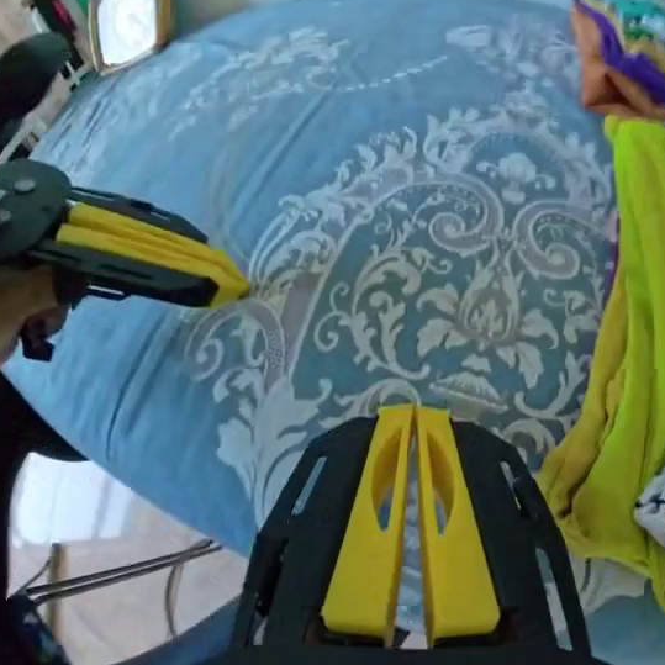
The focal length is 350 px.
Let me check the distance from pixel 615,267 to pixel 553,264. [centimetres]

6.4 cm

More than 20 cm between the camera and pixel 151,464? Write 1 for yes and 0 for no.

1

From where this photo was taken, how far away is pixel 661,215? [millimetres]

189 mm

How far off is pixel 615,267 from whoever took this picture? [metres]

0.253 m

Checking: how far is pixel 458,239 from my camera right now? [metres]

0.306 m

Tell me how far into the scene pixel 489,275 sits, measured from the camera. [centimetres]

28.1 cm

